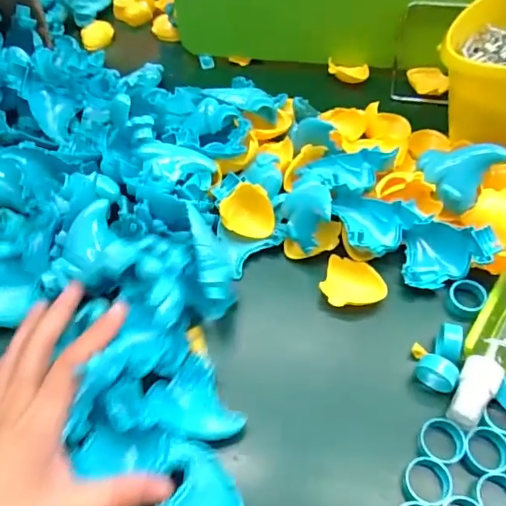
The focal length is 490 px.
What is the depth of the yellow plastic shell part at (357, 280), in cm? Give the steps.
Edge pixels: (318, 285), (387, 285)
True span: about 4.9 cm
Apparent span = 387 - 318 = 69 px
Depth = focal length * true span / apparent span = 490 * 4.9 / 69 = 34.8 cm
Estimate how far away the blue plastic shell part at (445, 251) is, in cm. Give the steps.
Edge pixels: (405, 249), (501, 248)
True span: about 6.9 cm
Apparent span = sqrt((501 - 405)^2 + (249 - 248)^2) = 96 px
Depth = focal length * true span / apparent span = 490 * 6.9 / 96 = 35.2 cm
